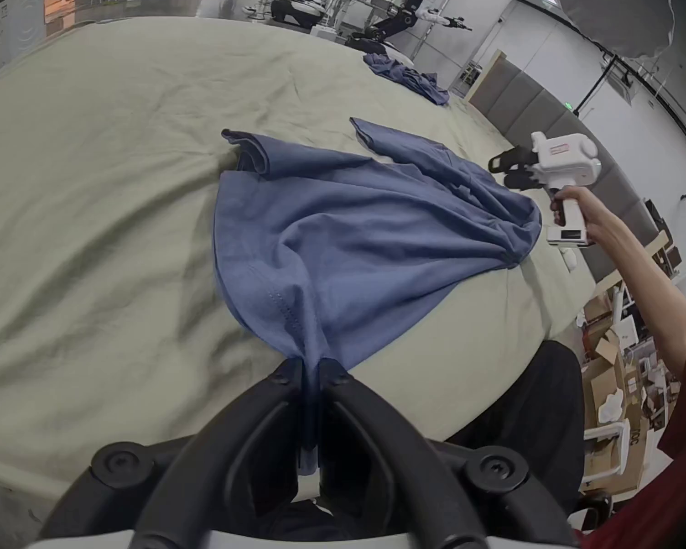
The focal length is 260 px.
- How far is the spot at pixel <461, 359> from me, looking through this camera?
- approximately 23.3 centimeters
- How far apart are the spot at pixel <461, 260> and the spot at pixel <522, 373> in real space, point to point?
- approximately 17.0 centimeters
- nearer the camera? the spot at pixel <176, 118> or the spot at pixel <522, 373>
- the spot at pixel <176, 118>
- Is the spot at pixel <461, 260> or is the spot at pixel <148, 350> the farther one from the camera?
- the spot at pixel <461, 260>
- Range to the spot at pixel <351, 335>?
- approximately 19.3 centimeters
